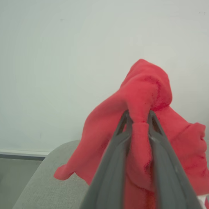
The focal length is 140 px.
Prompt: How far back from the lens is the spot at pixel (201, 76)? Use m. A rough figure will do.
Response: 0.35

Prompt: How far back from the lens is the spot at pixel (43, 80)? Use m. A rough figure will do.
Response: 0.46

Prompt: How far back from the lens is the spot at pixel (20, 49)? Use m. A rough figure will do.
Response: 0.43

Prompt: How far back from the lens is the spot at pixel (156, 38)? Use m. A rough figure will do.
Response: 0.33

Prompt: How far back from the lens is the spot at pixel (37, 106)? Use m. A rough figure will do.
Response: 0.51

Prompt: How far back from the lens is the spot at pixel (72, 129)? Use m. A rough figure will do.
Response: 0.54

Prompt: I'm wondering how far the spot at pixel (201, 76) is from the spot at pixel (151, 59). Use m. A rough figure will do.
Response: 0.15

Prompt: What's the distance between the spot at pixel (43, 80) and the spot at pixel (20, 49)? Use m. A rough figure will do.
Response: 0.10

